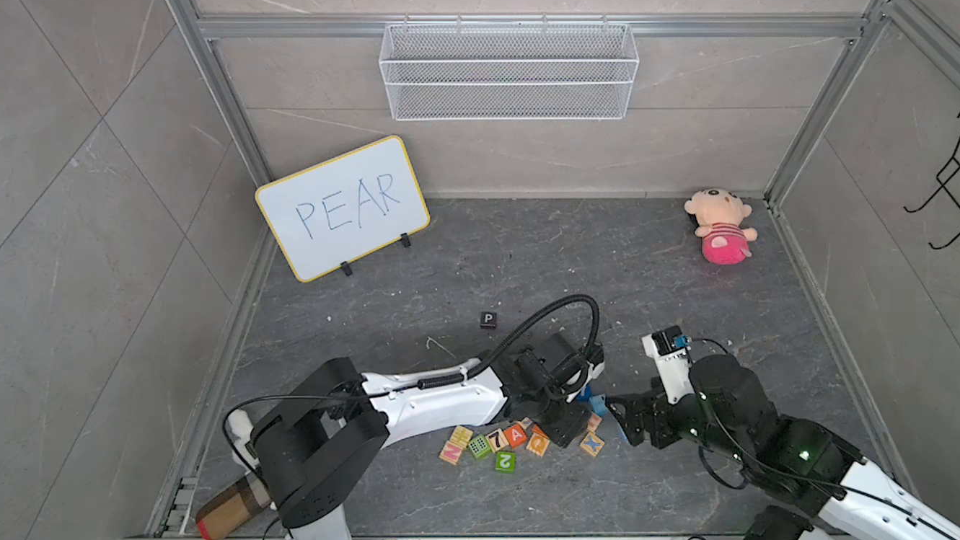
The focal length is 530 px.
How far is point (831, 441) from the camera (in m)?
0.54
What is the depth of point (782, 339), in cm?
100.0
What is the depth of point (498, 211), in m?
1.21
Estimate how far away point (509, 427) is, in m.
0.88
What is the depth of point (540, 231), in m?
1.18
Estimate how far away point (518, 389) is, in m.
0.63
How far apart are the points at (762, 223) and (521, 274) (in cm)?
57.5
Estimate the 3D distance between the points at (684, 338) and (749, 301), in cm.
48.8
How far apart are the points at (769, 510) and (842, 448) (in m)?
0.22
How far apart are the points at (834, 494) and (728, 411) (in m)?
0.12
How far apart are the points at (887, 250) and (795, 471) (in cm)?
60.6
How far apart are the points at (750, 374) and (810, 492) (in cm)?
12.1
